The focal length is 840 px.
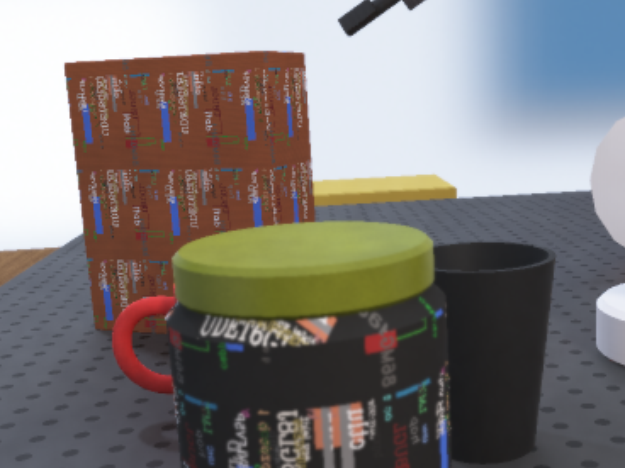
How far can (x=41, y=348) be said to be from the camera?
0.613m

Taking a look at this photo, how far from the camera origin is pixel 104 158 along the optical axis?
618 millimetres

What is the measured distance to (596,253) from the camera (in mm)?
798

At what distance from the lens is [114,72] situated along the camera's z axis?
601mm

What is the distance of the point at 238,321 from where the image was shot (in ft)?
0.765

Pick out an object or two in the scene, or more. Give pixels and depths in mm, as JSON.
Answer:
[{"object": "cup", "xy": [495, 345], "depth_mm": 355}, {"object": "box", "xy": [182, 161], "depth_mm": 590}]

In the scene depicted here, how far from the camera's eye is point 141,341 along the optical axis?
0.611 m

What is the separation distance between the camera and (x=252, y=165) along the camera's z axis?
1.862 ft

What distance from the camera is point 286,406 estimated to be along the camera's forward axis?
22.8 centimetres
